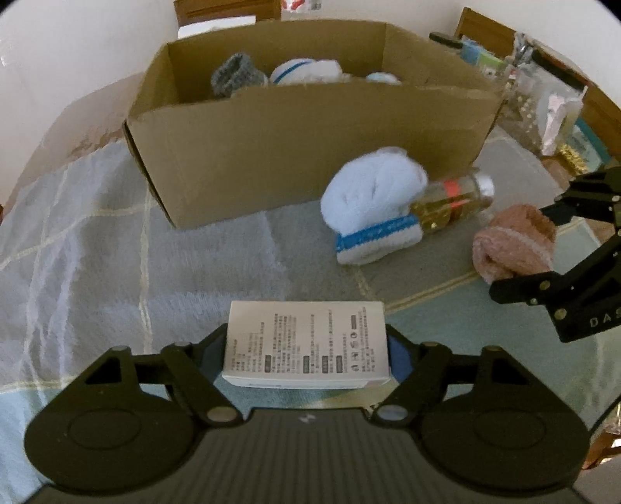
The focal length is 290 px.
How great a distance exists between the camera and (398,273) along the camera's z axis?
0.202 meters

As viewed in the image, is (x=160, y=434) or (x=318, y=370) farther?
(x=318, y=370)

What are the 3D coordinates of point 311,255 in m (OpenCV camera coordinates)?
(0.002, -0.004, 0.209)

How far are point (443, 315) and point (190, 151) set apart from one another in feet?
0.652

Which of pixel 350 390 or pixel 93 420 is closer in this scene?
pixel 93 420

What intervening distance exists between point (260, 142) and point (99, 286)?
6.59 inches

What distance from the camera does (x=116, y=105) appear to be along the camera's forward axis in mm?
383

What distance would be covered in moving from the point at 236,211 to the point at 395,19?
4.423ft

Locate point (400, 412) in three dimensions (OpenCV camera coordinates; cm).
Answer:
(2.1, 3.5, 5.8)

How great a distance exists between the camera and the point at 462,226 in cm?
22.6

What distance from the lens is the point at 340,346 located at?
4.92 inches

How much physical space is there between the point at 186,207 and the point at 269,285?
86mm

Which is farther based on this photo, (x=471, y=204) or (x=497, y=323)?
(x=471, y=204)

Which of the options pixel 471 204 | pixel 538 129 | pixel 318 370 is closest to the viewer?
pixel 318 370

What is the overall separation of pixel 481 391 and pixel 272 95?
16.4 cm

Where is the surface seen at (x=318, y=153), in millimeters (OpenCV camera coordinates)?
(7, -73, 189)

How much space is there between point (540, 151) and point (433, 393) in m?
0.436

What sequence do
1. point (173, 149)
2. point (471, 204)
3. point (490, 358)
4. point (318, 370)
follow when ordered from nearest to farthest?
point (490, 358) < point (318, 370) < point (173, 149) < point (471, 204)

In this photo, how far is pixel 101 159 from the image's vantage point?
27.8 centimetres

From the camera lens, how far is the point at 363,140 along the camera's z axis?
18.8cm

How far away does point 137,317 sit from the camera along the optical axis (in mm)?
178

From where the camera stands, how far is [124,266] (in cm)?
20.1

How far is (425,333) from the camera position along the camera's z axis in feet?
0.581
